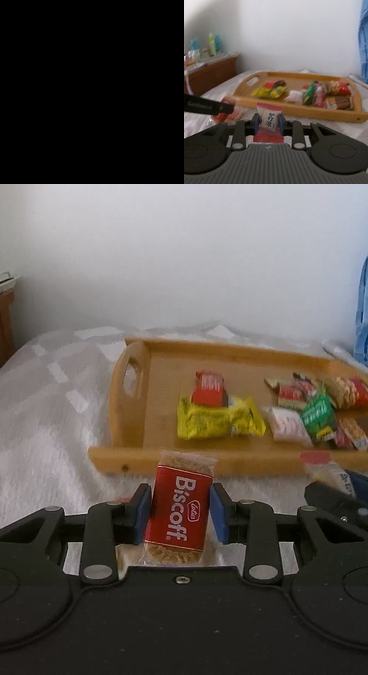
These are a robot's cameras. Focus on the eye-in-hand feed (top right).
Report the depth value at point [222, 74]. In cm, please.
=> Depth: 57.8 cm.
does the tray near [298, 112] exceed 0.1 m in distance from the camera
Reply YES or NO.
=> YES
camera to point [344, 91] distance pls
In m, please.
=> The camera is 0.258 m from point [344, 91].
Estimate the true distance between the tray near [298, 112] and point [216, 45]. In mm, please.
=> About 771 mm, straight-line.
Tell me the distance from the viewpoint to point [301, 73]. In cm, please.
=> Point [301, 73] sits about 42.6 cm away.
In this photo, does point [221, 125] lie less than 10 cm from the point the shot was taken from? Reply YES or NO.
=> YES
